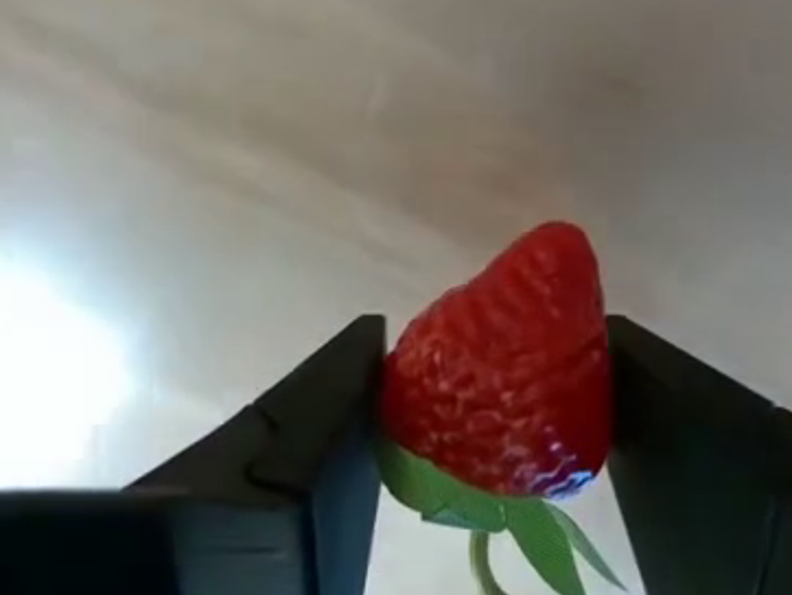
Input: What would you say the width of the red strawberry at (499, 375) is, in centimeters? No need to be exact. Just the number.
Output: 3
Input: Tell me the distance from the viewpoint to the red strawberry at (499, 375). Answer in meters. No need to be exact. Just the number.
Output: 0.08
